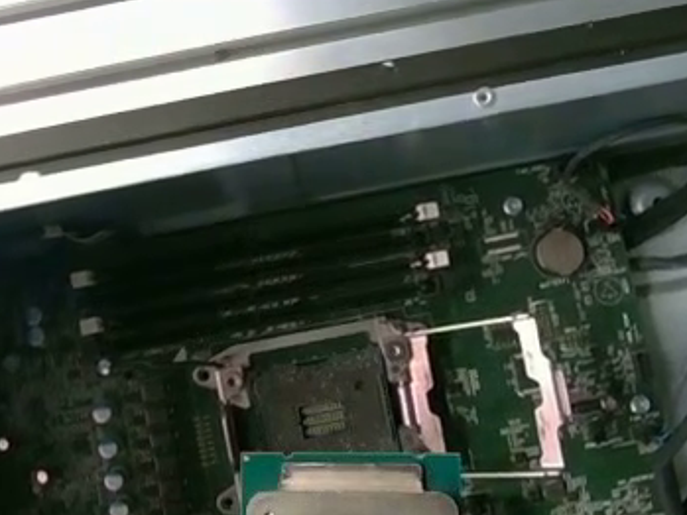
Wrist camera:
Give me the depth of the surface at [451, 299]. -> Seen from the camera, the surface at [451, 299] lies at a depth of 34 centimeters.
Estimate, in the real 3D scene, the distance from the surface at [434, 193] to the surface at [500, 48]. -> From the surface at [434, 193] to the surface at [500, 48] it is 15 centimeters.
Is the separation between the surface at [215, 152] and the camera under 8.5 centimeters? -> nope
